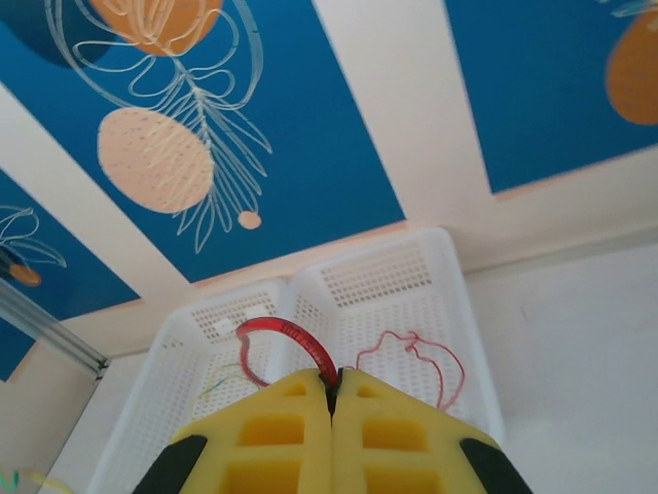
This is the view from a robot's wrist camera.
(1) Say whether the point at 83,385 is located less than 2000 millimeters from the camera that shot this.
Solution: yes
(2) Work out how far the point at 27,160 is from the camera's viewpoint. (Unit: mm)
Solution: about 600 millimeters
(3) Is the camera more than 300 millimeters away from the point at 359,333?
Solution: yes
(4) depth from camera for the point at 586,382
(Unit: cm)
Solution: about 45.9 centimeters
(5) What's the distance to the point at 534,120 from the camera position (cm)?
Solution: about 49.0 centimeters
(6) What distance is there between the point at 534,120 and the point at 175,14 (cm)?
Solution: about 43.8 centimeters
